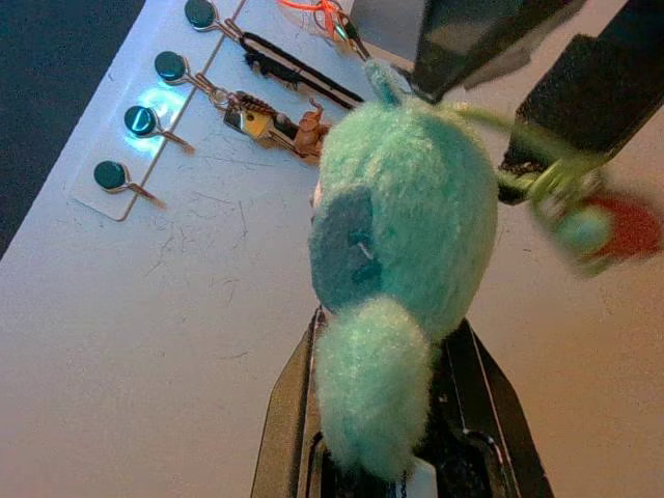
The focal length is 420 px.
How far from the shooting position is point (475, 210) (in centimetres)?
7.0

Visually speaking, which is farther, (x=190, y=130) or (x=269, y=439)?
(x=190, y=130)

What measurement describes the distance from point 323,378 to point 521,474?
0.033 m

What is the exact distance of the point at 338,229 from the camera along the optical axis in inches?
2.74

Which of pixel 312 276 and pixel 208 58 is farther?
pixel 208 58

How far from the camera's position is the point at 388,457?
6.1 centimetres

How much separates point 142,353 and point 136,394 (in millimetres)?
26

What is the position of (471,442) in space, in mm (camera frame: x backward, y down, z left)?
(-65, 30, -21)

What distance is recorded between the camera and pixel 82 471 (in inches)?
10.16

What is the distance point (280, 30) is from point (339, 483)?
26.5 centimetres

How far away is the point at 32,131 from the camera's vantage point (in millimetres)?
250

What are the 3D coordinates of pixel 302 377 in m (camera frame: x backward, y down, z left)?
(-0.077, 0.024, 0.006)

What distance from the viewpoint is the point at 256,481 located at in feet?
0.213

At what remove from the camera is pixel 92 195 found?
0.252 m

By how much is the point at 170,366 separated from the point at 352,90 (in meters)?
0.208

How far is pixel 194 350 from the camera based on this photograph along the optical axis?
26.4 cm

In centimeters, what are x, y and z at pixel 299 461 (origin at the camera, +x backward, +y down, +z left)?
(-6.5, 3.3, 0.6)

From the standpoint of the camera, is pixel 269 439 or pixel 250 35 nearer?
pixel 269 439

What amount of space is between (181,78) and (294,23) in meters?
0.078

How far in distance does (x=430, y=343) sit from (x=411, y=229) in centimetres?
2.0

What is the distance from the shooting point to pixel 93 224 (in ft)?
0.831
